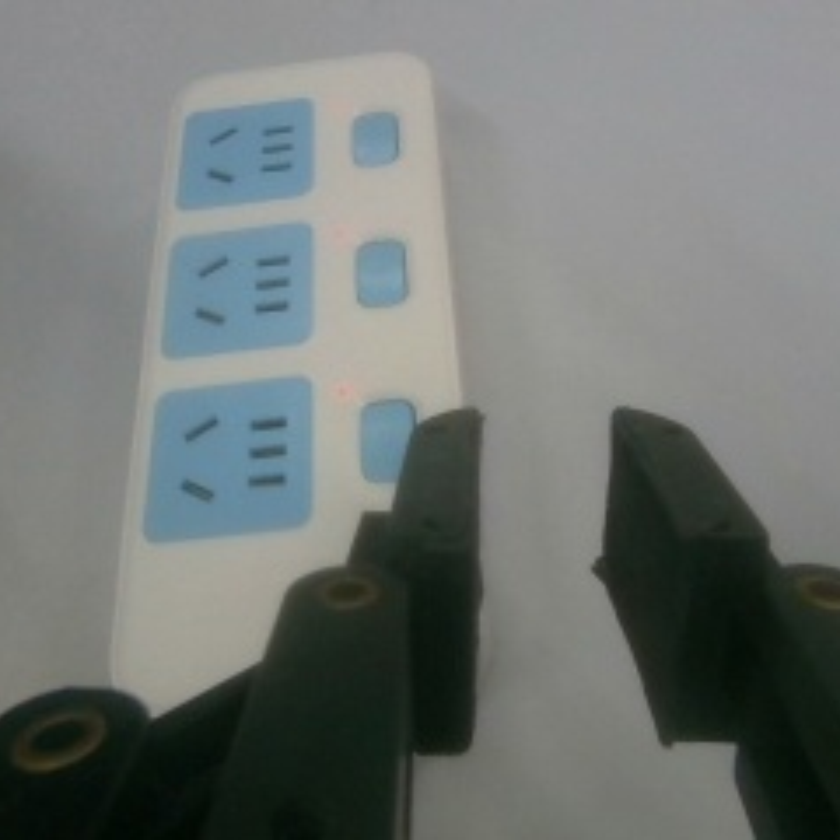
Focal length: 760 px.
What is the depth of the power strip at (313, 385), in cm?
16.9
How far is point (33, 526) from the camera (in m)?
0.184
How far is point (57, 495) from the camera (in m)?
0.187
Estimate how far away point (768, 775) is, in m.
0.068
